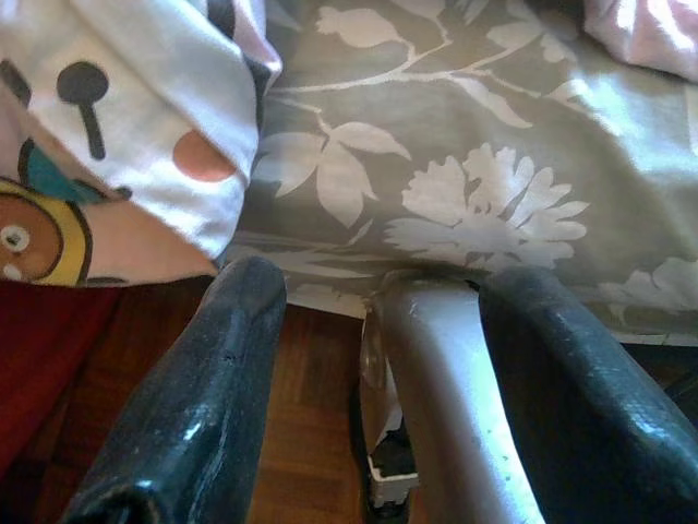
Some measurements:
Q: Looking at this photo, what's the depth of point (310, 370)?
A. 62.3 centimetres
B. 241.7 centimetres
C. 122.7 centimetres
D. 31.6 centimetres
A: A
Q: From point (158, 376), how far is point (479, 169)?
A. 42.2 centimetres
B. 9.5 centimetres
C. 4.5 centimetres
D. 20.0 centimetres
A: D
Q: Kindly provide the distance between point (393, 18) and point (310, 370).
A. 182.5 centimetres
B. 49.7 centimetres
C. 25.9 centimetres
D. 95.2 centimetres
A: B
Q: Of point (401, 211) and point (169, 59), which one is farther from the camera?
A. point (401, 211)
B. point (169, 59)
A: A
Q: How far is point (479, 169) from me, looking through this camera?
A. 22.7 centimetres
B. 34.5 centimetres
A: A
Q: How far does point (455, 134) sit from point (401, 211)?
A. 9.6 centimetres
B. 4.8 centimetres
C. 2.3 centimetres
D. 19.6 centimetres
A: B
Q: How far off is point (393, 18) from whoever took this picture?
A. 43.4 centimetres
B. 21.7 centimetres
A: B
